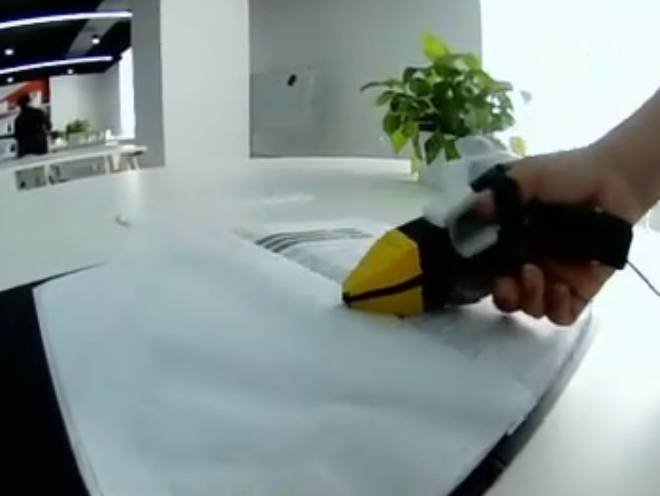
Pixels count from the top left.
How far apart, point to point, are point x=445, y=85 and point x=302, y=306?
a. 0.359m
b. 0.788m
b
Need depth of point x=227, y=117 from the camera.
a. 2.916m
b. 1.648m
a
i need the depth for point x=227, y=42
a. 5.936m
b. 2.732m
b
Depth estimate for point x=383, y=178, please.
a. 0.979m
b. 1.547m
a
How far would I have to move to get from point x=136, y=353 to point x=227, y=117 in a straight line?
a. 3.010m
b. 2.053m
a
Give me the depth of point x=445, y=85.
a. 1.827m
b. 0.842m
b
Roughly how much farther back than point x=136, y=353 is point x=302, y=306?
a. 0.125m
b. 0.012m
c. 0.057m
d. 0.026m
c
